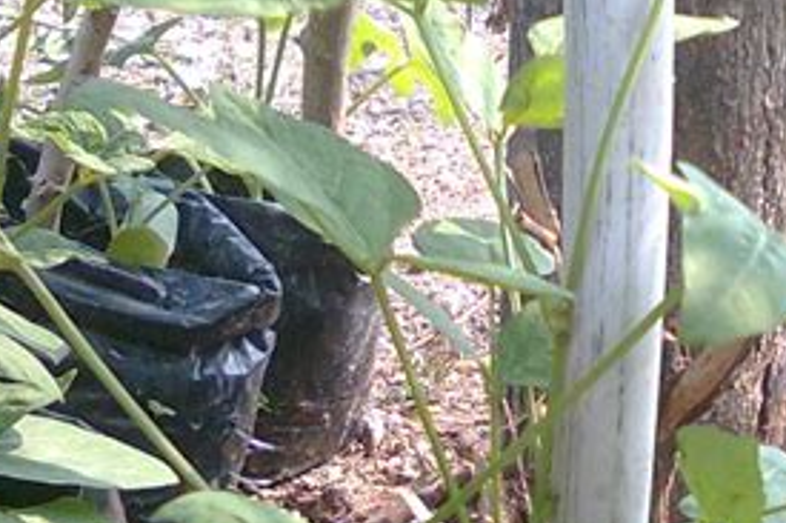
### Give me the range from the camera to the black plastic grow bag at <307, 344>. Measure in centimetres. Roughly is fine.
164 cm

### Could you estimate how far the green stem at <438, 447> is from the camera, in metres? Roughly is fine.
0.94 m

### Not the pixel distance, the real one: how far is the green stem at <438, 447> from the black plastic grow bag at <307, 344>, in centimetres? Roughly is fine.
72 cm

